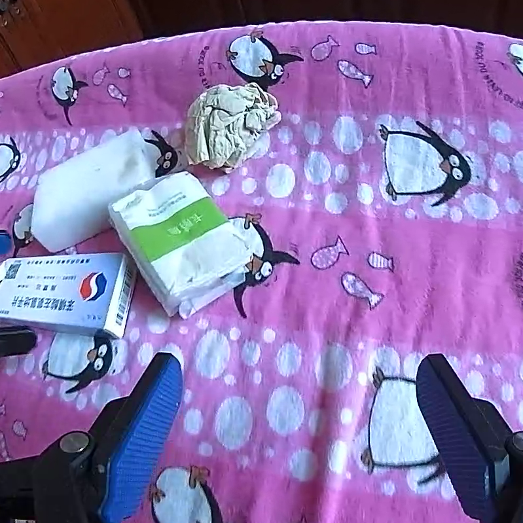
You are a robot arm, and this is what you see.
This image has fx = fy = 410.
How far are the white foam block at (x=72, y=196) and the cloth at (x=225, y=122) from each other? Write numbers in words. Four inches.
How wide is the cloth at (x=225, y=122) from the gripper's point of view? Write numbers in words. Two inches.
